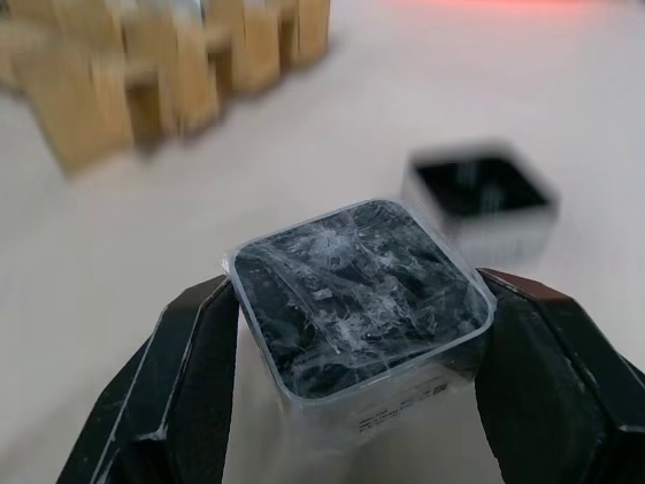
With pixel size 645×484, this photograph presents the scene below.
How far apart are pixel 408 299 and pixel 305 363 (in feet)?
0.08

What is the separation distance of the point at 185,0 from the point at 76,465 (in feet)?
0.72

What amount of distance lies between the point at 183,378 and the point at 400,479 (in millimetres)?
53

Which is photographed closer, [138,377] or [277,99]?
[138,377]

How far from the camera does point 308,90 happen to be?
24.4 centimetres

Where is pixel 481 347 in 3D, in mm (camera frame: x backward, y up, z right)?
(-83, -19, 29)

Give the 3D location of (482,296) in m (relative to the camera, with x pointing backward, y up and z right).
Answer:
(-0.086, -0.010, 0.030)

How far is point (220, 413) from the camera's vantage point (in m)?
0.08

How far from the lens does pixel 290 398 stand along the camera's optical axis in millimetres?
73

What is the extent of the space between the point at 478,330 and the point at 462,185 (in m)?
0.08

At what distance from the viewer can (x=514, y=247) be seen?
0.15 meters

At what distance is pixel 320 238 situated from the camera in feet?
0.33

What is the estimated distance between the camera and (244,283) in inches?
3.60

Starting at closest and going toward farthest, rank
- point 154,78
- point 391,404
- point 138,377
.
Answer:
1. point 138,377
2. point 391,404
3. point 154,78

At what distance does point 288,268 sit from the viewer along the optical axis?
9.4 cm

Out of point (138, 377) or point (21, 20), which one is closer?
point (138, 377)

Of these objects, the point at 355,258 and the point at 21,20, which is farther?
the point at 21,20

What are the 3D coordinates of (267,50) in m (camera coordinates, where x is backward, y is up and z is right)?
(-0.233, 0.098, -0.028)

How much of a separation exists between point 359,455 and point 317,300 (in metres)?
0.04

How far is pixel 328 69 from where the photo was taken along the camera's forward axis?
264 millimetres

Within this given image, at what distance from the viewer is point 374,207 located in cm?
10.8

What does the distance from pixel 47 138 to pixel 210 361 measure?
6.14 inches

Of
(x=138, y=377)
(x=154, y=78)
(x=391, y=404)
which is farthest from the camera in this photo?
(x=154, y=78)
